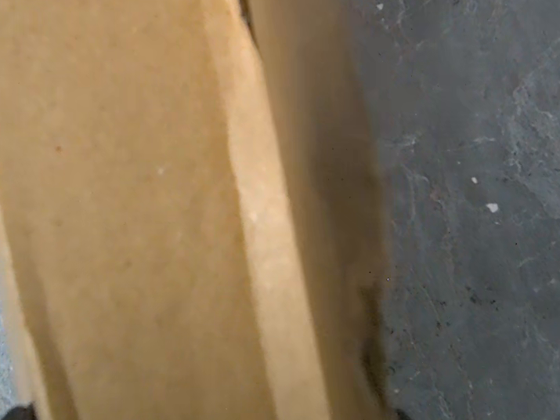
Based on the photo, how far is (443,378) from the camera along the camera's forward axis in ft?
0.952

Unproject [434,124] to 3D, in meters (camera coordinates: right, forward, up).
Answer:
(0.075, 0.277, 0.042)

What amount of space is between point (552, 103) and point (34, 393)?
11.62 inches

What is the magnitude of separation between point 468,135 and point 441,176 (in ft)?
0.083

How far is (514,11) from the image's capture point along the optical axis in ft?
0.938

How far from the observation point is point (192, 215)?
0.256 feet

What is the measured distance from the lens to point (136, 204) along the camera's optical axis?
7.5cm

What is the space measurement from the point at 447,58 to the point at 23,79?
9.71 inches

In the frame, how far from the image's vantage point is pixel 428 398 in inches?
11.36

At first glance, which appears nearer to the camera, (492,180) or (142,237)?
(142,237)

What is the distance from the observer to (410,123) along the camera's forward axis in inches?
10.76

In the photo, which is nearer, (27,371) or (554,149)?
(27,371)

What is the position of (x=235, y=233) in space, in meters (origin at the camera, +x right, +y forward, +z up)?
(-0.007, 0.080, -0.003)

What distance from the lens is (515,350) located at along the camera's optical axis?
302 millimetres

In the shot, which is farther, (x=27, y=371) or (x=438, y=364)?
(x=438, y=364)

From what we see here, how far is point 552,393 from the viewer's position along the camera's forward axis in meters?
0.310

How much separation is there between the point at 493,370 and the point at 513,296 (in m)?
0.036

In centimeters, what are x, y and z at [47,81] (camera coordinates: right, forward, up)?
(-3.3, 7.0, 1.7)

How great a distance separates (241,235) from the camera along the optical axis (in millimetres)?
80

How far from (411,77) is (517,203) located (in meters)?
0.084
